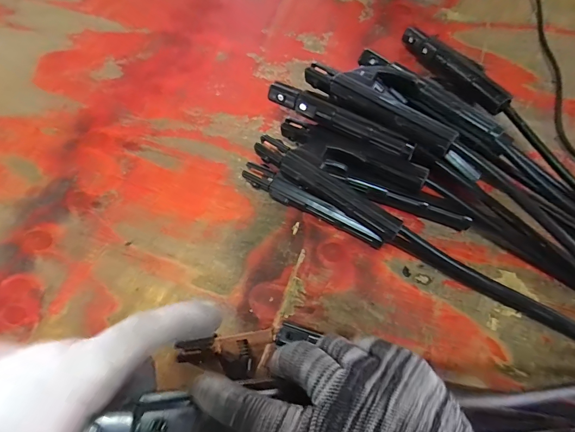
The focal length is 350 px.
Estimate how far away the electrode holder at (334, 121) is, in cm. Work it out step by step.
Edge pixels: (270, 86), (413, 154)
Physical span: about 19.3 cm
Span in the image = sqrt((413 - 270)^2 + (154 - 86)^2) = 158 px
Distance = focal length * physical span / span in the image = 350 * 19.3 / 158 = 42.8 cm
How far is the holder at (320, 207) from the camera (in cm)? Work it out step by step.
Edge pixels: (246, 165), (379, 247)
Physical span: about 19.6 cm
Span in the image = sqrt((379 - 246)^2 + (247 - 165)^2) = 156 px
Distance = focal length * physical span / span in the image = 350 * 19.6 / 156 = 44.0 cm
